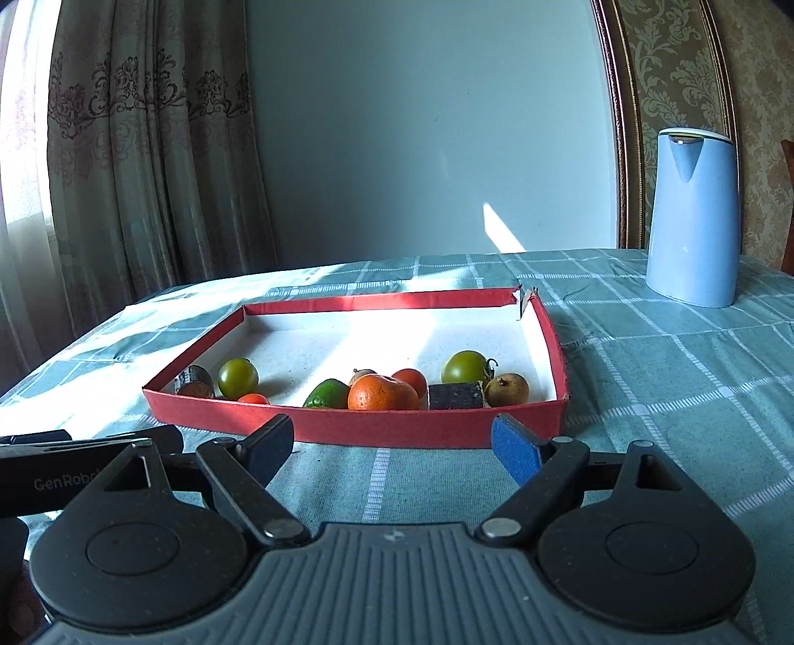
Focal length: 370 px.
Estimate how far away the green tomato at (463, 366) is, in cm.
25.2
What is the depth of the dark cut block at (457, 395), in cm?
21.5
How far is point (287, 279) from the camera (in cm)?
63.4
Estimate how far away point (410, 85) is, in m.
0.98
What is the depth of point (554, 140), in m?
0.89
